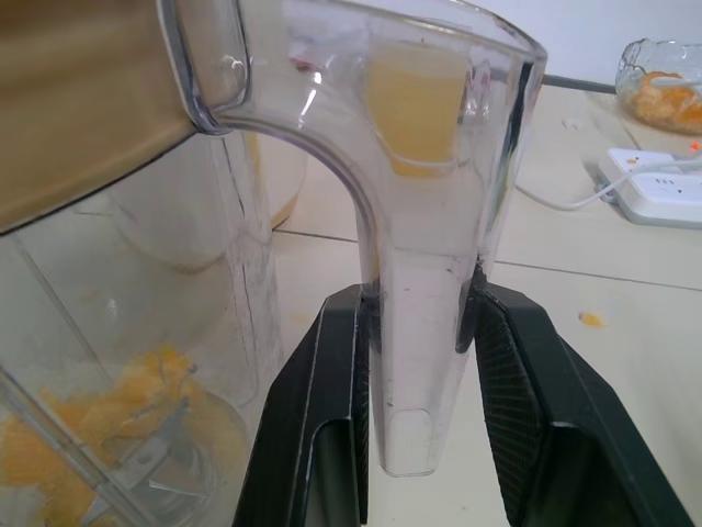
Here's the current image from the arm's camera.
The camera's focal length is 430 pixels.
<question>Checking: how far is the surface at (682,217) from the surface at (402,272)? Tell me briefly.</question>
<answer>Somewhere around 16.0 inches.</answer>
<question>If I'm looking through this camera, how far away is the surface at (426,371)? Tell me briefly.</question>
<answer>Depth: 3.8 inches.</answer>
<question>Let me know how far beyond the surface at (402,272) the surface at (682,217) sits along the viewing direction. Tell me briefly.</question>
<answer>The surface at (682,217) is 11.6 inches farther back.</answer>
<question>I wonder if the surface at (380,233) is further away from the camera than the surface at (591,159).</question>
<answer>No.</answer>
